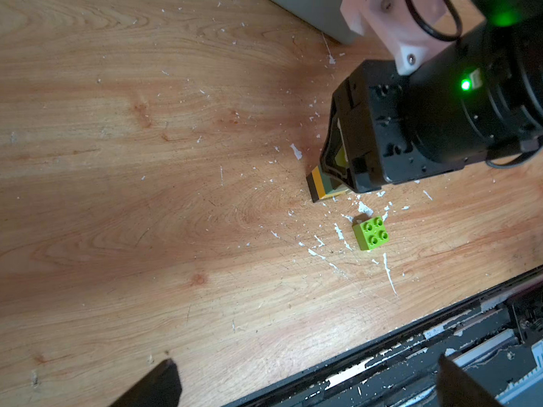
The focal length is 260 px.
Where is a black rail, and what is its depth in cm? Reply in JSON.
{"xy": [370, 385], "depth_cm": 30.4}
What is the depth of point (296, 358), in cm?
28.0
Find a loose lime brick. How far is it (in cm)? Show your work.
Pixel: (371, 232)
Edge pixels: (356, 238), (385, 228)
Apparent size = √((385 − 356)² + (238 − 228)²) = 31 px
Physical size ≈ 3.7 cm
Depth = focal length × physical size / apparent size = 260 × 3.7 / 31 = 31.0 cm
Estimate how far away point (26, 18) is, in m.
0.243
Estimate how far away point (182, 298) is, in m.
0.253
